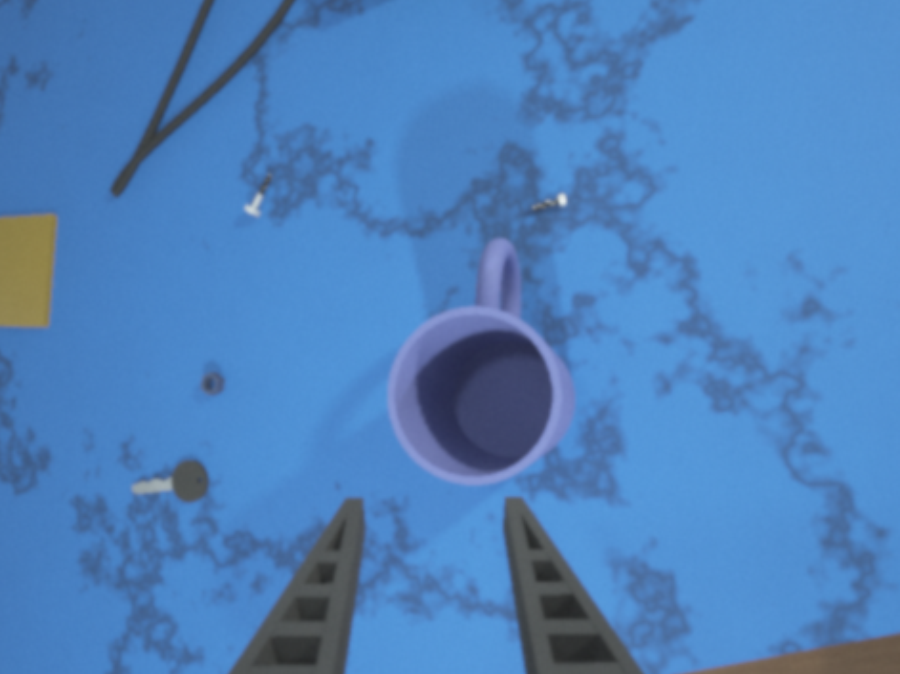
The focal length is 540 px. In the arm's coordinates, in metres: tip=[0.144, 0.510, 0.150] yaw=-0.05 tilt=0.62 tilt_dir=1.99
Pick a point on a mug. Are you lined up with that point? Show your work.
Mug: at (480, 384)
Spot straight below the gripper: (491, 478)
Gap right in the picture ≈ -0.023 m
Gap up in the picture ≈ 0.039 m
Picture right, in the arm's axes = (cos(yaw), sin(yaw)) = (cos(-0.05), sin(-0.05)) = (0.999, -0.050)
Picture up, in the arm's axes = (-sin(yaw), cos(yaw)) = (0.050, 0.999)
Move = gap right × picture right + gap up × picture up = -0.023 × (0.999, -0.050) + 0.039 × (0.050, 0.999) = (-0.021, 0.040) m
Goal = tip + move = (0.144, 0.510) + (-0.021, 0.040) = (0.123, 0.550) m
Distance to move = √((-0.021)² + 0.040²) = 0.045 m
Lined up (within 0.02 m)? 0.045 ≥ 0.02, so no
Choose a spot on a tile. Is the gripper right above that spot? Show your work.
Tile: at (12, 272)
Spot straight below the gripper: (491, 478)
Gap right in the picture ≈ -0.377 m
Gap up in the picture ≈ 0.128 m
Picture right, in the arm's axes = (cos(yaw), sin(yaw)) = (cos(-0.05), sin(-0.05)) = (0.999, -0.050)
Picture up, in the arm's axes = (-sin(yaw), cos(yaw)) = (0.050, 0.999)
Move = gap right × picture right + gap up × picture up = -0.377 × (0.999, -0.050) + 0.128 × (0.050, 0.999) = (-0.370, 0.147) m
Goal = tip + move = (0.144, 0.510) + (-0.370, 0.147) = (-0.226, 0.657) m
Distance to move = √((-0.370)² + 0.147²) = 0.398 m
Lined up (within 0.02 m)? 0.398 ≥ 0.02, so no
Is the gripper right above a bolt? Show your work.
Bolt: at (258, 197)
Spot straight below the gripper: (491, 478)
Gap right in the picture ≈ -0.162 m
Gap up in the picture ≈ 0.157 m
Picture right, in the arm's axes = (cos(yaw), sin(yaw)) = (cos(-0.05), sin(-0.05)) = (0.999, -0.050)
Picture up, in the arm's axes = (-sin(yaw), cos(yaw)) = (0.050, 0.999)
Move = gap right × picture right + gap up × picture up = -0.162 × (0.999, -0.050) + 0.157 × (0.050, 0.999) = (-0.154, 0.165) m
Goal = tip + move = (0.144, 0.510) + (-0.154, 0.165) = (-0.010, 0.675) m
Distance to move = √((-0.154)² + 0.165²) = 0.226 m
Lined up (within 0.02 m)? 0.226 ≥ 0.02, so no
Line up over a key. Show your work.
Key: at (180, 482)
Spot straight below the gripper: (491, 478)
Gap right in the picture ≈ -0.221 m
Gap up in the picture ≈ -0.021 m
Picture right, in the arm's axes = (cos(yaw), sin(yaw)) = (cos(-0.05), sin(-0.05)) = (0.999, -0.050)
Picture up, in the arm's axes = (-sin(yaw), cos(yaw)) = (0.050, 0.999)
Move = gap right × picture right + gap up × picture up = -0.221 × (0.999, -0.050) + (-0.021) × (0.050, 0.999) = (-0.222, -0.010) m
Goal = tip + move = (0.144, 0.510) + (-0.222, -0.010) = (-0.078, 0.500) m
Distance to move = √((-0.222)² + (-0.010)²) = 0.222 m
Already lined up (within 0.02 m)? 0.222 ≥ 0.02, so no
